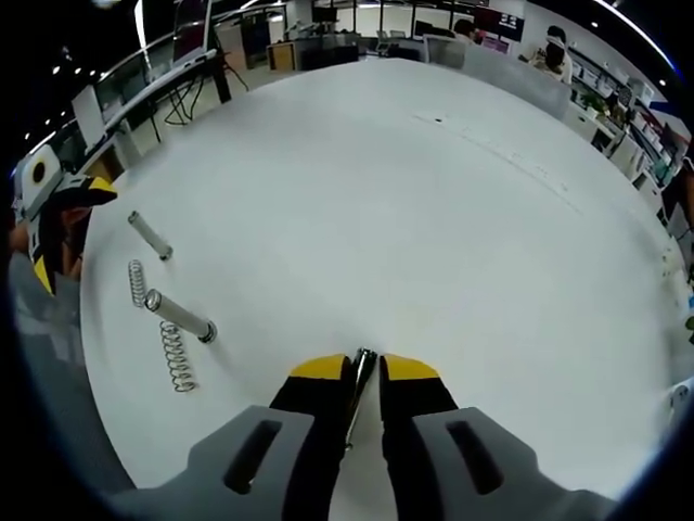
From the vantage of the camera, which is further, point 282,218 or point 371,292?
point 282,218

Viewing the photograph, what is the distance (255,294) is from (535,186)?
0.326 metres

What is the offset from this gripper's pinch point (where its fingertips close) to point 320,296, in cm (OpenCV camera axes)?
(-2.7, -3.6, 1.9)

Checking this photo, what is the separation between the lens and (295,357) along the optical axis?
0.403 feet

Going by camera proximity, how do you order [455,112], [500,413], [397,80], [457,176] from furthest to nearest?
[397,80]
[455,112]
[457,176]
[500,413]

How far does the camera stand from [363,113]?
30.4 cm

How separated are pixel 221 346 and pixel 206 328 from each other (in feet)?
0.051

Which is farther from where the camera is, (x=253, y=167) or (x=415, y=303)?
(x=253, y=167)

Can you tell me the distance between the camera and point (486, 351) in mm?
121

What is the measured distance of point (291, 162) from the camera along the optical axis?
9.03 inches

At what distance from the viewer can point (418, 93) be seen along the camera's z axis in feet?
1.242

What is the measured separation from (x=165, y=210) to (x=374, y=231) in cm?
24.6

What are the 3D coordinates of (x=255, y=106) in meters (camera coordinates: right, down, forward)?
(-0.203, -0.301, 0.362)

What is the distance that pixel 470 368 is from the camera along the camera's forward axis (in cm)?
11.6

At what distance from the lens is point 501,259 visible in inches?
6.22

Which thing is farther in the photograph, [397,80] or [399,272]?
[397,80]

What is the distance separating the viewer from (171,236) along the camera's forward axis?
177mm

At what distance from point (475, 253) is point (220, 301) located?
7.60 inches

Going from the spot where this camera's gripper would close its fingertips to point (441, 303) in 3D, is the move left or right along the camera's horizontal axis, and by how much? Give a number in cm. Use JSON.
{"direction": "right", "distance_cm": 5.2}

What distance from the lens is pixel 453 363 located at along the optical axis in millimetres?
119

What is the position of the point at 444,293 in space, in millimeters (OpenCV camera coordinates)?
(59, 25, 144)

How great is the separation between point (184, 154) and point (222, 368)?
1.145ft

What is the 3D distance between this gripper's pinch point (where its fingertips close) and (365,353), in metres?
0.016

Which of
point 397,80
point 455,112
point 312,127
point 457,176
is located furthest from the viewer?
point 397,80

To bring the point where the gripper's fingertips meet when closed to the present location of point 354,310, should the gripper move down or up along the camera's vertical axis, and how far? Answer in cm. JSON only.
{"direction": "up", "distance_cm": 2.8}

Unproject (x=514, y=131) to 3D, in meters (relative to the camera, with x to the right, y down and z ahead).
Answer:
(0.300, -0.235, 0.311)

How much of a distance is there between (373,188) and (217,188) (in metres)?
0.169
